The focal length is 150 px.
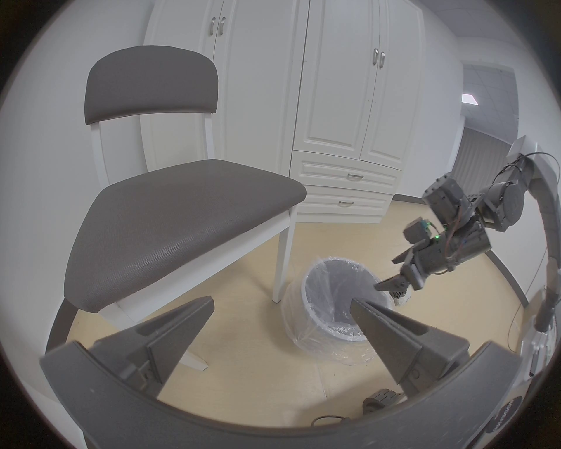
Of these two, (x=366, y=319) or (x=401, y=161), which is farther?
(x=401, y=161)

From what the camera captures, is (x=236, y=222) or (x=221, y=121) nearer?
(x=236, y=222)

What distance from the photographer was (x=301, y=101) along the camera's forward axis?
0.58 metres

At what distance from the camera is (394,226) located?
1079 millimetres

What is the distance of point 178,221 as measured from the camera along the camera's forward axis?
0.493 ft

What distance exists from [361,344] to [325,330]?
0.09 meters

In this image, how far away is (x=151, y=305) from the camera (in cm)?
13.1

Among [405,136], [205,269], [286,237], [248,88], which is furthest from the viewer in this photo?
[405,136]

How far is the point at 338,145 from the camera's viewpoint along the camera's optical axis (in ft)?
2.35

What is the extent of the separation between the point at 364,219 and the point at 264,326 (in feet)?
3.21

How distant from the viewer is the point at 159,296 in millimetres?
137

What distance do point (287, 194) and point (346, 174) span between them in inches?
28.22

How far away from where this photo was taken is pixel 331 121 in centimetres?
64.2

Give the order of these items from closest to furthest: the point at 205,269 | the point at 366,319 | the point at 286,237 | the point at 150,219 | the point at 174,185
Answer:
the point at 366,319
the point at 150,219
the point at 205,269
the point at 174,185
the point at 286,237

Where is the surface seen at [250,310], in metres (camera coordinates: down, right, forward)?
(0.294, -0.101, 0.487)

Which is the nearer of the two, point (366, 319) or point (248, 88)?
point (366, 319)

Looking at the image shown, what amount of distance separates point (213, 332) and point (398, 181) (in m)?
1.32

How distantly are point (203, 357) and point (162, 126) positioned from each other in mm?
962

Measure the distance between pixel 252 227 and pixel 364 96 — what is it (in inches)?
35.35

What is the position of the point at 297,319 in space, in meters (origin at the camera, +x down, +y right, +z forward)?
(0.210, 0.040, 0.308)

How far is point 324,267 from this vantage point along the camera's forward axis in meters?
0.39

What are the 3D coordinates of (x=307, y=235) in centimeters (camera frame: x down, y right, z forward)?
(5.4, 16.6, 89.0)

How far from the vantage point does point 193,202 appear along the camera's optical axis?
0.617 feet
